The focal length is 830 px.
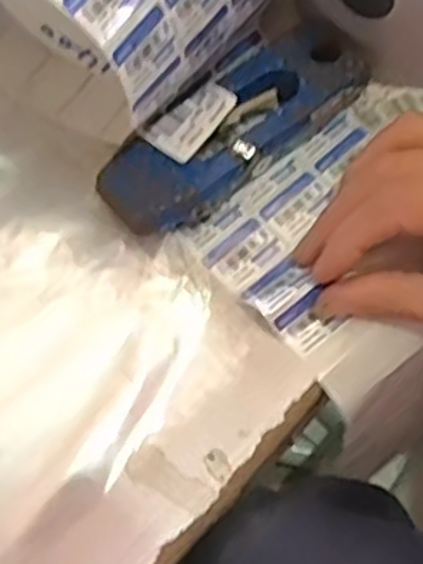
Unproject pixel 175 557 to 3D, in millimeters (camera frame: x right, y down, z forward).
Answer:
(-13, 103, 318)

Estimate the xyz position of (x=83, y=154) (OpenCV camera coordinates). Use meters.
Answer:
(-0.059, -0.059, 0.387)

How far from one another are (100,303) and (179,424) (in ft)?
0.20

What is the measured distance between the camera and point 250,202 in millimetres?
378

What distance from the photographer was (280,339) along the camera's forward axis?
349mm

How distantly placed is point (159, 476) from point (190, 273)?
0.282ft

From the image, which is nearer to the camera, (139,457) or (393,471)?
(139,457)

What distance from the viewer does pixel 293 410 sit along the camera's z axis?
0.34 meters

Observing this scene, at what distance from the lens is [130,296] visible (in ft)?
1.16

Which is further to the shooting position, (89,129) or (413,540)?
(89,129)

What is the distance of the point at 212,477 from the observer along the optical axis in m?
0.33

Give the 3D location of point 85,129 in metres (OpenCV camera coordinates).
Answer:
(-0.060, -0.073, 0.400)

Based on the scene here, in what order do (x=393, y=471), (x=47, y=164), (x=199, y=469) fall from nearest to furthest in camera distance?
(x=199, y=469), (x=47, y=164), (x=393, y=471)

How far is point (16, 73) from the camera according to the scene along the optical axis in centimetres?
40.8

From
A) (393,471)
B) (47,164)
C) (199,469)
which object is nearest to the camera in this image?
(199,469)

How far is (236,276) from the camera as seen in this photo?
362 mm

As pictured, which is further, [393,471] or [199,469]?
[393,471]

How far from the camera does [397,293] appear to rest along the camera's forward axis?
1.100 feet

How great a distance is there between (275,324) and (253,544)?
8.6cm

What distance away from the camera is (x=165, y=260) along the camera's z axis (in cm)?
36.2

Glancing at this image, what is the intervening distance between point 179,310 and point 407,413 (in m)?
0.18

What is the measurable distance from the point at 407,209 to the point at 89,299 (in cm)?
13.6

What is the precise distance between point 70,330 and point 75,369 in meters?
0.02
